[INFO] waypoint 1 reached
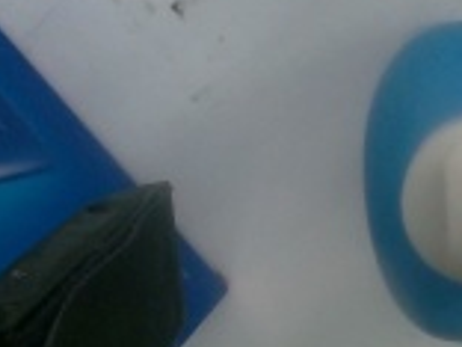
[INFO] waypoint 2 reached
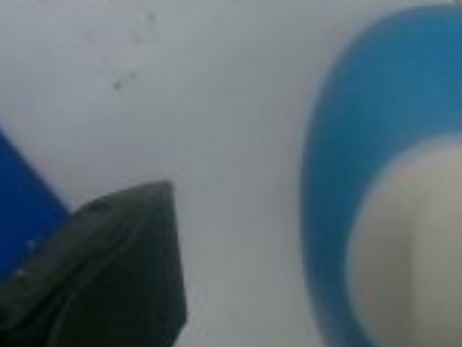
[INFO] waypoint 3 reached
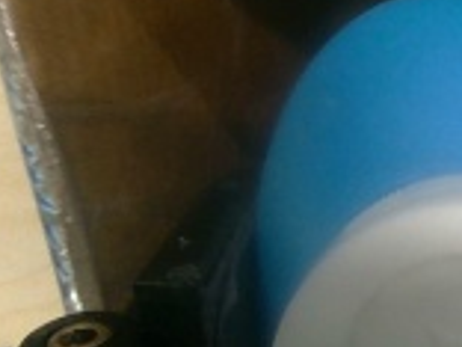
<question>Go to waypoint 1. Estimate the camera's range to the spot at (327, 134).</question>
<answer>30.9cm.</answer>
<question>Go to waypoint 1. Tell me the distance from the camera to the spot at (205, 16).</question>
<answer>31.5cm.</answer>
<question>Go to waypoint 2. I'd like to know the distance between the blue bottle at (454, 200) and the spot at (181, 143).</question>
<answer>21.5cm.</answer>
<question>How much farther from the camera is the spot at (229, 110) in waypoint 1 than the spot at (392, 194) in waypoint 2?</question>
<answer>24.3cm.</answer>
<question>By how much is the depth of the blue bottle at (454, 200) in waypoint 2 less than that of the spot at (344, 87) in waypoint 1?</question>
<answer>23.1cm.</answer>
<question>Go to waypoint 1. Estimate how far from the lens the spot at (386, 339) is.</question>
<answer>32.1cm.</answer>
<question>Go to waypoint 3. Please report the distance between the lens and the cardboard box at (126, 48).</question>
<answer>11.8cm.</answer>
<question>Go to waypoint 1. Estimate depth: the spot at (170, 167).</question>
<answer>33.4cm.</answer>
